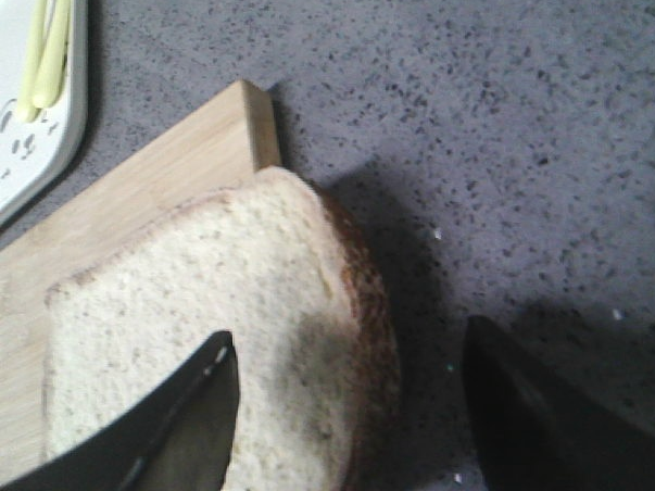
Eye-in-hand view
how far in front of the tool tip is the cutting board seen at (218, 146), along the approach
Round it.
0.10 metres
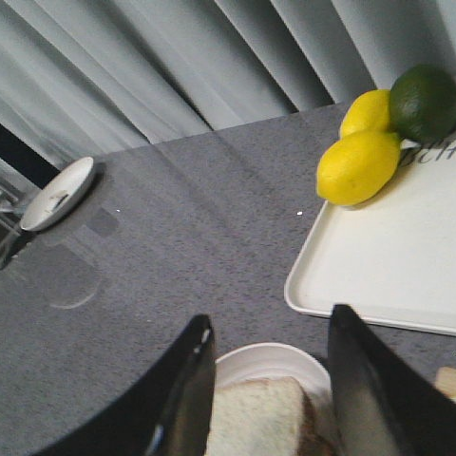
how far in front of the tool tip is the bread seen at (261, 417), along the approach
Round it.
0.14 metres
